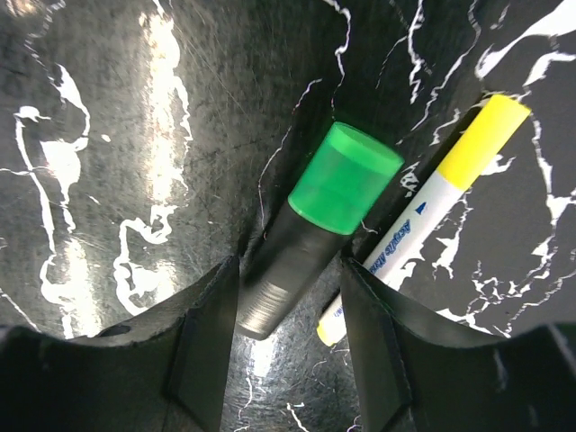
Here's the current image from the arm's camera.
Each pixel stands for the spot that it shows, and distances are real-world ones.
From point (160, 126) to point (161, 298) it is 8.7 centimeters.
The distance of point (538, 274) from point (374, 148) is about 9.8 centimeters.
The vector from point (145, 245) to point (367, 205) has a length of 9.9 centimeters.
